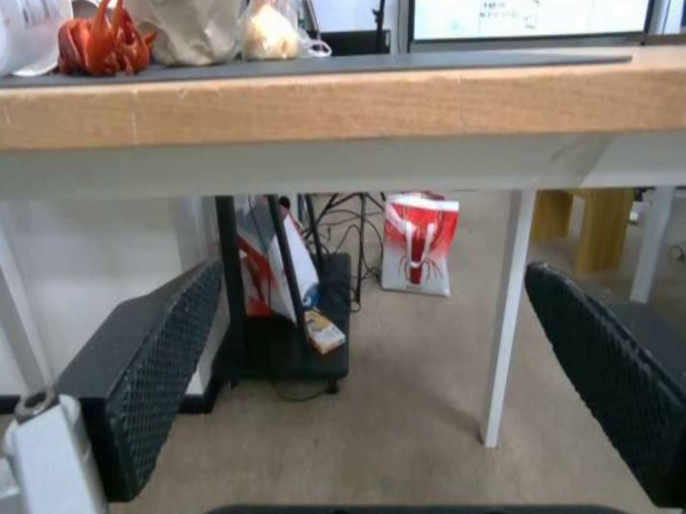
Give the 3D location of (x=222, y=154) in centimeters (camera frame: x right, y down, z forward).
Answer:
(-7.7, -5.0, 23.6)

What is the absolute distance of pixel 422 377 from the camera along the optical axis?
3.909ft

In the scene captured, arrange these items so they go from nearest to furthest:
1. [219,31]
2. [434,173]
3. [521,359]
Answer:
[434,173] → [219,31] → [521,359]

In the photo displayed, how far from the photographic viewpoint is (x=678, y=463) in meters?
0.071

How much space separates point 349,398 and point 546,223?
1.447 meters

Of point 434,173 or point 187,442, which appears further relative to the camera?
point 187,442

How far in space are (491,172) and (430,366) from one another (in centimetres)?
105.6

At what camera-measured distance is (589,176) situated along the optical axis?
257 mm

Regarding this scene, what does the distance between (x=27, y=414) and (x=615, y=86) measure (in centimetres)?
20.3

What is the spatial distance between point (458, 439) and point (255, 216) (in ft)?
2.541

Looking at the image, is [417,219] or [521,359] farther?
[417,219]

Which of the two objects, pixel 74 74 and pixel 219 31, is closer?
pixel 74 74

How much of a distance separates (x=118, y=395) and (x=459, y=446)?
1050 millimetres

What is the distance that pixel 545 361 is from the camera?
1229mm

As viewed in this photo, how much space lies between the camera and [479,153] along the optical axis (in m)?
0.241

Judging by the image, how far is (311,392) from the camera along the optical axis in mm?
1152

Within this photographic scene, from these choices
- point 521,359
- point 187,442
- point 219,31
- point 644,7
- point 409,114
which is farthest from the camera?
point 644,7

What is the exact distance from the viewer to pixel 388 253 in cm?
156.7

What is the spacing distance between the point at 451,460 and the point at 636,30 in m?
2.671

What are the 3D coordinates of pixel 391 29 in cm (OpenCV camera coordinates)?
(34.5, -120.9, 258.7)

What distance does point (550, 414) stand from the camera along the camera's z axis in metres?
1.056

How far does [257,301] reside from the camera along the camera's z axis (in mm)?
1296

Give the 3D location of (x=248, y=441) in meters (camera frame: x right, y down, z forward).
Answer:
(-0.260, 0.379, 1.008)
